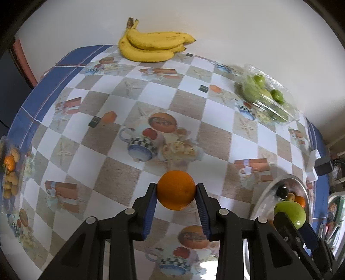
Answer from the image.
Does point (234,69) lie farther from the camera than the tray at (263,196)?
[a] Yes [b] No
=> a
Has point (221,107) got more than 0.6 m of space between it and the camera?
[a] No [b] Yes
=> a
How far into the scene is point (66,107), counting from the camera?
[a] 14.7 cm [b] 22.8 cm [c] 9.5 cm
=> b
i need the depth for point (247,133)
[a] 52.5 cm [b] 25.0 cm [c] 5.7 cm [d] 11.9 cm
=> b
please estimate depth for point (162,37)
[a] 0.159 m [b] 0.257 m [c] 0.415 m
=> b
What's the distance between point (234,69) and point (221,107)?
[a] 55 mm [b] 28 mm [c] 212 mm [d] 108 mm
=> c
